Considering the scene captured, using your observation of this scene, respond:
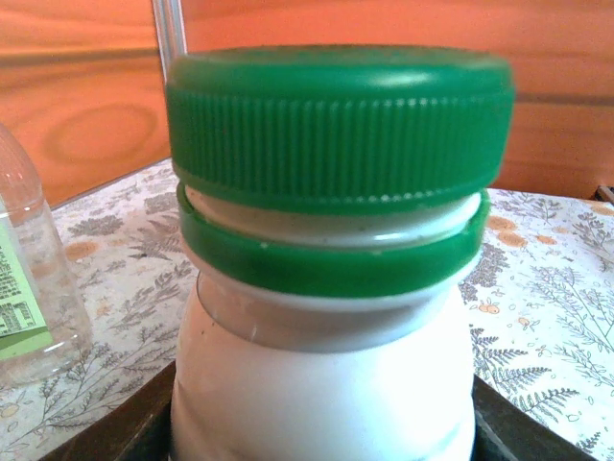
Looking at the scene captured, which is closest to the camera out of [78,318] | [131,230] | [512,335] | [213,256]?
[213,256]

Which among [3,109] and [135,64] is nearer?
[3,109]

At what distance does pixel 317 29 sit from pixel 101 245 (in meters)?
0.451

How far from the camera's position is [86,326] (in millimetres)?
269

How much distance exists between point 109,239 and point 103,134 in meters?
0.271

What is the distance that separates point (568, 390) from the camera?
24.2 cm

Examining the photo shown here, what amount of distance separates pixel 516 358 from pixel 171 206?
0.427 m

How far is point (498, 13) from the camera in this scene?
0.503 meters

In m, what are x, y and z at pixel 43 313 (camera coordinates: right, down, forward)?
(-0.165, 0.052, 0.232)

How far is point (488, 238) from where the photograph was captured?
1.383ft

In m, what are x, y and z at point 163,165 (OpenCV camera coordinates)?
(-0.254, -0.112, 0.658)

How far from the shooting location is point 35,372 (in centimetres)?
24.5

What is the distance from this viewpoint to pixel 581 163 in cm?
55.0

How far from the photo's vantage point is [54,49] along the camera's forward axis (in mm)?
506

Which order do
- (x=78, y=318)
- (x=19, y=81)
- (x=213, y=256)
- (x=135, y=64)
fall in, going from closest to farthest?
(x=213, y=256) < (x=78, y=318) < (x=19, y=81) < (x=135, y=64)

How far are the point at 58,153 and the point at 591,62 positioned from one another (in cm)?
75.1

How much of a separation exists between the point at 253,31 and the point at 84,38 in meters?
0.257

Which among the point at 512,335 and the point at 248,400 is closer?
the point at 248,400

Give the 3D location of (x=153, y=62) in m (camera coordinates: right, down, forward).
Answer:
(-0.281, -0.302, 0.674)

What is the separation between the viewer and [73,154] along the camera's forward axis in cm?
56.2

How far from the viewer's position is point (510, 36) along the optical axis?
0.509 m

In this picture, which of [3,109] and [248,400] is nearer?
[248,400]

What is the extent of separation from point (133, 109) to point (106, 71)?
80mm
